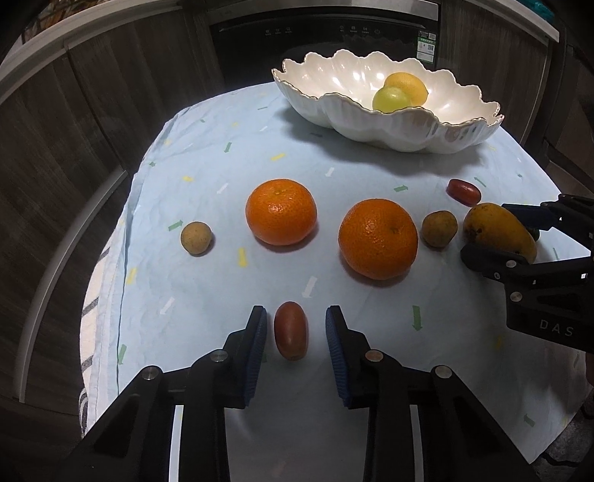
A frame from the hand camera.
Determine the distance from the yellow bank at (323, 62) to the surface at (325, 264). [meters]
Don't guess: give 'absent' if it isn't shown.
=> absent
